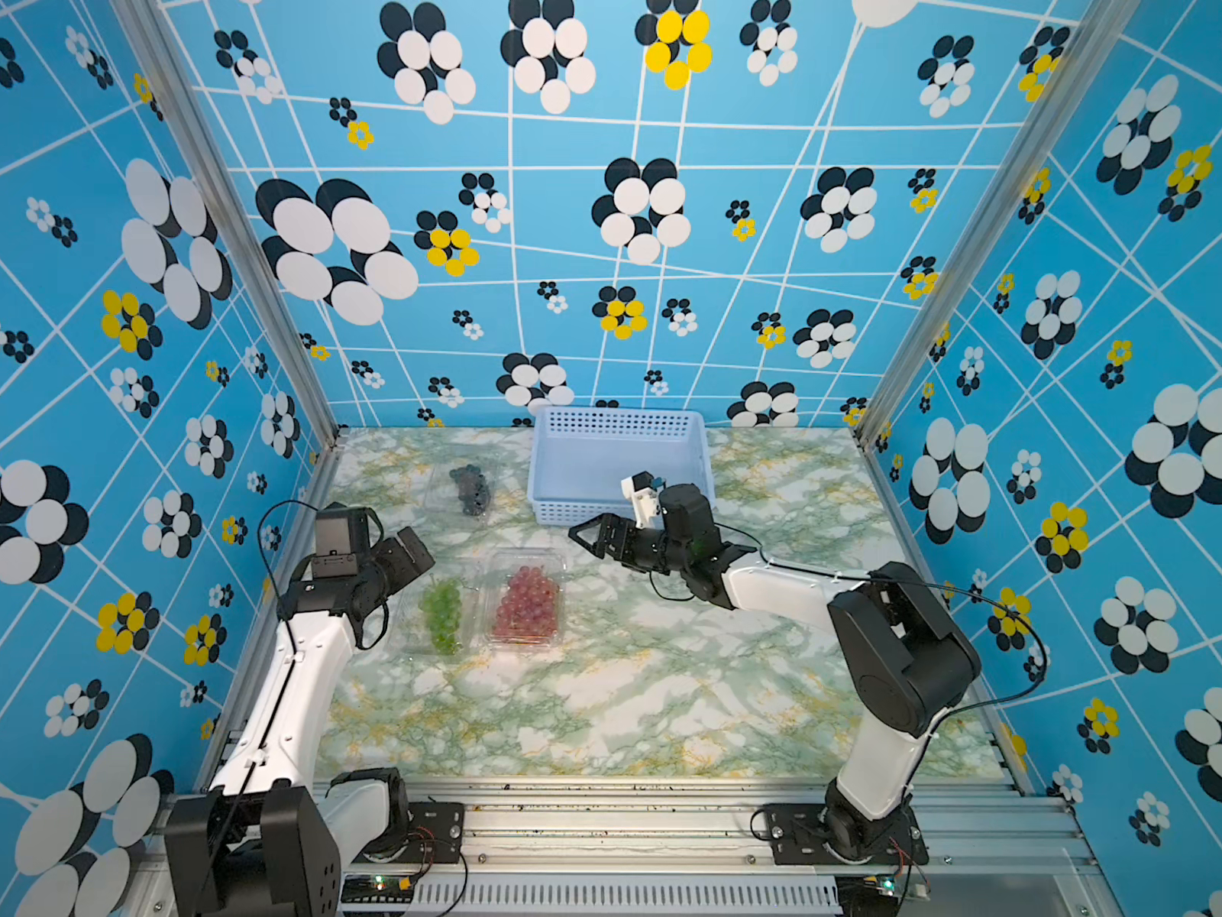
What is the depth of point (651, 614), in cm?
95.9
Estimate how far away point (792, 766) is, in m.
0.810
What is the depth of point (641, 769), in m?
0.807
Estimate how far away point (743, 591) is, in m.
0.675
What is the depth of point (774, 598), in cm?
62.5
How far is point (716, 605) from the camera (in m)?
0.725
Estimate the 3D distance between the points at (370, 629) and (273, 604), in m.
0.216
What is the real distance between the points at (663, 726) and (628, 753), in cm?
6.6
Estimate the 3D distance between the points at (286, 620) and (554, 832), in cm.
48.4
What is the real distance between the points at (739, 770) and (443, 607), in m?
0.519
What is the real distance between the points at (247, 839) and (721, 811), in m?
0.612
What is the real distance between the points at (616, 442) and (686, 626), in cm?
43.0
